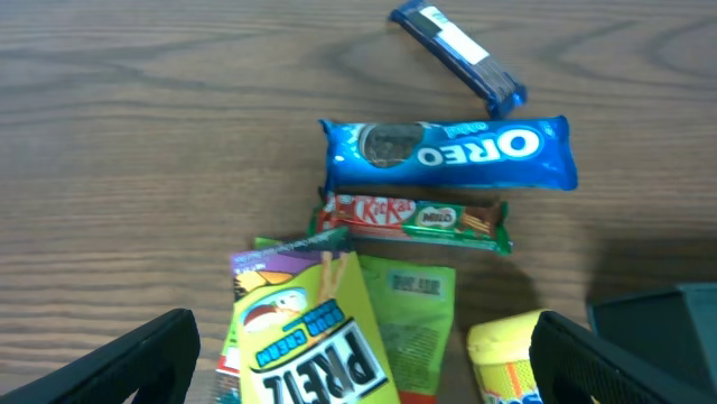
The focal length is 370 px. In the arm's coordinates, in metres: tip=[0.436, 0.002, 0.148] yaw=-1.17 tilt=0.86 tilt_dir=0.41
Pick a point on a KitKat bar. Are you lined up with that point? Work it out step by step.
KitKat bar: pixel (379, 218)
Spot straight below the gripper: (361, 345)
Gap right in the picture ≈ 0.012 m
Gap up in the picture ≈ 0.082 m
Picture right, in the arm's axes = (cos(yaw), sin(yaw)) = (cos(-1.17), sin(-1.17)) = (0.390, -0.921)
Picture up, in the arm's axes = (-sin(yaw), cos(yaw)) = (0.921, 0.390)
Move = gap right × picture right + gap up × picture up = 0.012 × (0.390, -0.921) + 0.082 × (0.921, 0.390) = (0.080, 0.021) m
New position = tip + move = (0.436, 0.002) + (0.080, 0.021) = (0.516, 0.023) m
Distance to move = √(0.080² + 0.021²) = 0.083 m
Lined up (within 0.02 m)? 0.083 ≥ 0.02, so no
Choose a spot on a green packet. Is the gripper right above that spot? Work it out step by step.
Green packet: pixel (411, 290)
Spot straight below the gripper: (361, 345)
Gap right in the picture ≈ 0.034 m
Gap up in the picture ≈ 0.037 m
Picture right, in the arm's axes = (cos(yaw), sin(yaw)) = (cos(-1.17), sin(-1.17)) = (0.390, -0.921)
Picture up, in the arm's axes = (-sin(yaw), cos(yaw)) = (0.921, 0.390)
Move = gap right × picture right + gap up × picture up = 0.034 × (0.390, -0.921) + 0.037 × (0.921, 0.390) = (0.047, -0.017) m
New position = tip + move = (0.436, 0.002) + (0.047, -0.017) = (0.483, -0.015) m
Distance to move = √(0.047² + (-0.017)²) = 0.050 m
Lined up (within 0.02 m)? 0.050 ≥ 0.02, so no
